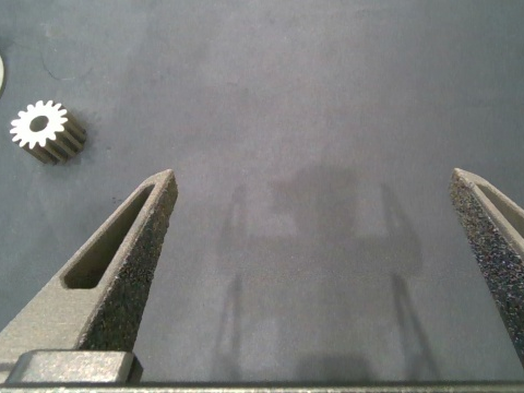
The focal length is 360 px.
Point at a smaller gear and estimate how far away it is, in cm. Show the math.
Pixel: (48, 132)
Edge pixels: (29, 152), (68, 113)
Apparent size = √((68 − 29)² + (152 − 113)²) = 55 px
Real size ≈ 3.9 cm
Distance = focal length × real size ÷ apparent size = 360 × 3.9 ÷ 55 = 25.5 cm
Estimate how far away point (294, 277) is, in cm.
22.8
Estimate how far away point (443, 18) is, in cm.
30.9
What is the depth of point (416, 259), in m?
0.228
